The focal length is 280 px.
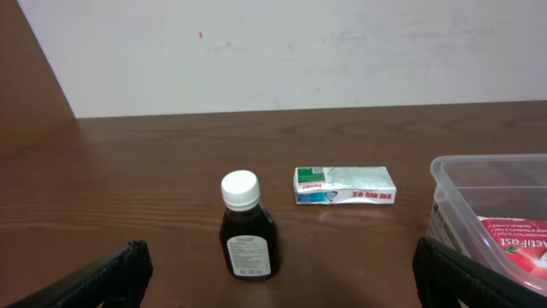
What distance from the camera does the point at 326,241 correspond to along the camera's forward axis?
0.302 metres

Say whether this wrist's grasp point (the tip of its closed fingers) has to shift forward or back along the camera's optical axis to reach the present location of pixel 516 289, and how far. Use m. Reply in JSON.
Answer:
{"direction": "back", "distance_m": 0.035}

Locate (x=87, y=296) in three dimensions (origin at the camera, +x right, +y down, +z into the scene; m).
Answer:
(-0.045, 0.034, 0.066)

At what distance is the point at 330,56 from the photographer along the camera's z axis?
537 mm

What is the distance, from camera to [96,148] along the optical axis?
0.529 metres

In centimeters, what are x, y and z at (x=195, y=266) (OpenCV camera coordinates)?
(-8.4, 11.7, 28.8)

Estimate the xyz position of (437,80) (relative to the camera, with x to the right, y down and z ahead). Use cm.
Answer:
(32.0, -14.6, 54.6)

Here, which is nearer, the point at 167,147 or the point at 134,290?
the point at 134,290

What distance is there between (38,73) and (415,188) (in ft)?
2.430

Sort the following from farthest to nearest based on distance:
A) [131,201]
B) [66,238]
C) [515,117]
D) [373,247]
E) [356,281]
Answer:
[515,117]
[131,201]
[66,238]
[373,247]
[356,281]

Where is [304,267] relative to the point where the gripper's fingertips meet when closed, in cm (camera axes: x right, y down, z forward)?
(3.0, 7.9, 18.2)

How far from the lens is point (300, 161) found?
0.438 metres

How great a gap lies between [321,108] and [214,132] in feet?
0.765

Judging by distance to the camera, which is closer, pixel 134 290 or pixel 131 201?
pixel 134 290

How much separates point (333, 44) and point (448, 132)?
0.259 metres

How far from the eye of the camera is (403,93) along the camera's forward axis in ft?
1.855

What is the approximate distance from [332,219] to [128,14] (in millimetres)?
527

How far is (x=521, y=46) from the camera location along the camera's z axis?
0.502 metres

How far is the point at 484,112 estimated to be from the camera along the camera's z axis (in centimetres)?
52.9

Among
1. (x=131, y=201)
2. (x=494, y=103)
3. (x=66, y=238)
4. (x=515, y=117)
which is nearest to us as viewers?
(x=66, y=238)

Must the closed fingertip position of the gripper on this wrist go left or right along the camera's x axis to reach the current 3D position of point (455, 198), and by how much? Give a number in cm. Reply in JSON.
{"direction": "right", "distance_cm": 13.1}

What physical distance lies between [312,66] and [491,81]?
35.3 centimetres

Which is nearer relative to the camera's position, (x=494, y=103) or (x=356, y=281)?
(x=356, y=281)

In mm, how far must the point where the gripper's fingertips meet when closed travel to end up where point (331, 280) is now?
196

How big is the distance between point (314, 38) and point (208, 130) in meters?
0.269

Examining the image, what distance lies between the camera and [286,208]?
1.150ft

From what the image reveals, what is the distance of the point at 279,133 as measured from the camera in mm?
517
